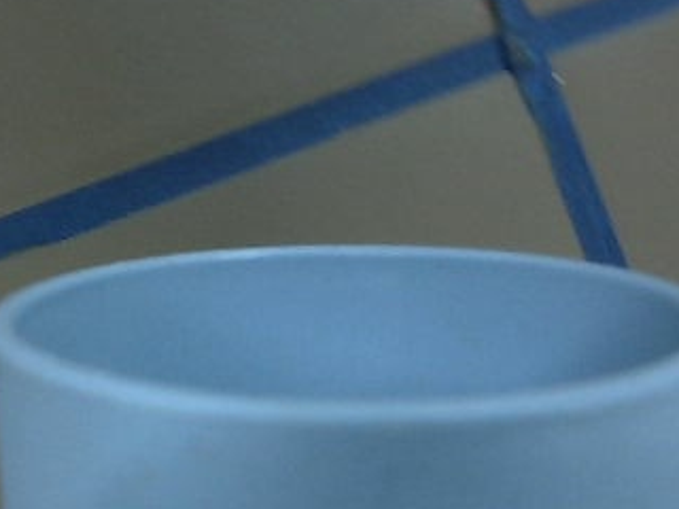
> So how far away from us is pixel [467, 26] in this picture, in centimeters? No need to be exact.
25cm.
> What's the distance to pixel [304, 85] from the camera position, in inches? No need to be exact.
9in.
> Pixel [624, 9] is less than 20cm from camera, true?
No.
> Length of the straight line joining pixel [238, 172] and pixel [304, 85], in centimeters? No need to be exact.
3cm.
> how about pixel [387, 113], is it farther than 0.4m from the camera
No.
